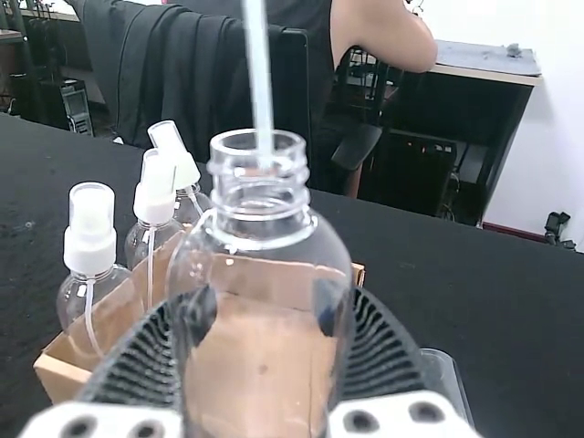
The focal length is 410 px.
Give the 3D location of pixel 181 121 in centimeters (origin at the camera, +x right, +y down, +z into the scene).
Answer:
(-16.8, -14.7, 66.1)

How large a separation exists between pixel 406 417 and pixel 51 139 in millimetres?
606

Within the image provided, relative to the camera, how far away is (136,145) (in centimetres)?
69.5

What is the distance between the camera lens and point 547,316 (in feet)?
1.068

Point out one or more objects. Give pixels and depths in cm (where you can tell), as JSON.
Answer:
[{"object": "bottle", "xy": [260, 302]}, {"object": "cardboard box", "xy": [55, 370], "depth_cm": 21.4}]

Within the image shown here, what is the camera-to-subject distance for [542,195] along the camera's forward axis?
1.392m

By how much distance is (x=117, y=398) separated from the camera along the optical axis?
81 mm

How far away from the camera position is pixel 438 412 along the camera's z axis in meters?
0.076

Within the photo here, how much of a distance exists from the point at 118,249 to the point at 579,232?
140.1cm

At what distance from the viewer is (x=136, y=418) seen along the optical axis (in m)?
0.075

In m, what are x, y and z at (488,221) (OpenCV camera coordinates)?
(0.756, 0.028, 1.557)

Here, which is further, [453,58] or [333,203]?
[453,58]

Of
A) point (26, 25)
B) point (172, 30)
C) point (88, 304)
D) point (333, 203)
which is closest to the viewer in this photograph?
point (88, 304)

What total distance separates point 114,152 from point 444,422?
53.3 centimetres

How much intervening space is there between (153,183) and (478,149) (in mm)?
1528

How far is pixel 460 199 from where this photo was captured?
165.6 cm

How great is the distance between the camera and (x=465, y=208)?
1.634 m

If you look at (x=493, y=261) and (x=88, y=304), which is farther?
(x=493, y=261)
